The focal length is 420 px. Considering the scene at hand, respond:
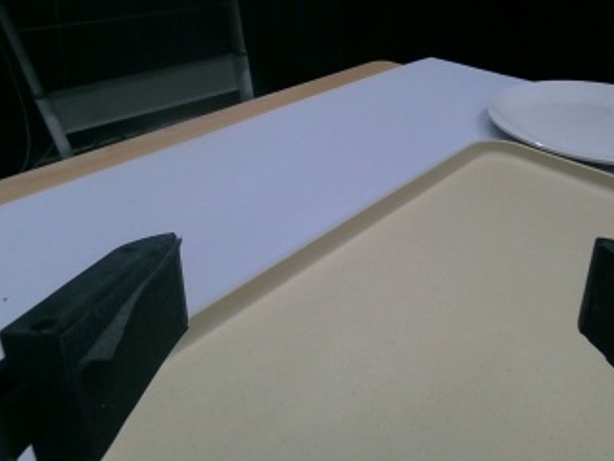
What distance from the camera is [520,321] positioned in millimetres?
222

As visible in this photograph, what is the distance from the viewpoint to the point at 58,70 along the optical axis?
1480 millimetres

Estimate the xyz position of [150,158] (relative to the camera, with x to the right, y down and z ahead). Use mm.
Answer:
(-149, -69, 412)

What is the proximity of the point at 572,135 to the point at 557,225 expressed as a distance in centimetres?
15.5

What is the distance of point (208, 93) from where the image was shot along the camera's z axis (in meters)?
1.814

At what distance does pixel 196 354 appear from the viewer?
22.4cm

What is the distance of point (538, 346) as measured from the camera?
0.209 meters

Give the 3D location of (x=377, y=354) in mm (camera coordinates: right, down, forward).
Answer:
(37, 64, 214)

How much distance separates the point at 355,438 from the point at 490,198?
0.215 m

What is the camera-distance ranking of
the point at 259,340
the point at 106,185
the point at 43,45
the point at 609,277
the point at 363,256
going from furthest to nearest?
1. the point at 43,45
2. the point at 106,185
3. the point at 363,256
4. the point at 259,340
5. the point at 609,277

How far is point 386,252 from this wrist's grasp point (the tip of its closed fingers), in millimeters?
167

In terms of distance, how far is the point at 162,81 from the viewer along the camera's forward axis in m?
1.688

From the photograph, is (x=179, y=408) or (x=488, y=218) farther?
(x=488, y=218)

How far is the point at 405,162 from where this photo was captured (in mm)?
374

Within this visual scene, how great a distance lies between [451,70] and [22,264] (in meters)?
0.556

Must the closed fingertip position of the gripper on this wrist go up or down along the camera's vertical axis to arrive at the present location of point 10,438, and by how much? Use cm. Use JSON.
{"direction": "down", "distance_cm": 1.9}

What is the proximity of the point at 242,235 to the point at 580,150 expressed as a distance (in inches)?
12.14

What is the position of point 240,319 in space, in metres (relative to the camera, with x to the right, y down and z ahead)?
(-0.037, 0.051, 0.240)

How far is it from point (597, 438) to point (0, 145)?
1.836 meters

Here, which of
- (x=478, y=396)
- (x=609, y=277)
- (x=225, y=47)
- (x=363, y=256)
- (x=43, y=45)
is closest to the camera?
(x=609, y=277)

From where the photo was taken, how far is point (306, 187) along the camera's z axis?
1.152 feet

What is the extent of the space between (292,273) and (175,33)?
65.18 inches

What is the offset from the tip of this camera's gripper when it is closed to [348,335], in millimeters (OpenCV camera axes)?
(4, 49, 113)

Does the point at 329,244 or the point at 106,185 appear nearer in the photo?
the point at 329,244

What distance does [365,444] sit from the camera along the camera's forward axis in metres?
0.178

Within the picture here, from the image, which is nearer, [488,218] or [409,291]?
[409,291]

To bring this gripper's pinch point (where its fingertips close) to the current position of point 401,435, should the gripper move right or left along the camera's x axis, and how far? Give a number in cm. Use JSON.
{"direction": "right", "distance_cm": 2.3}
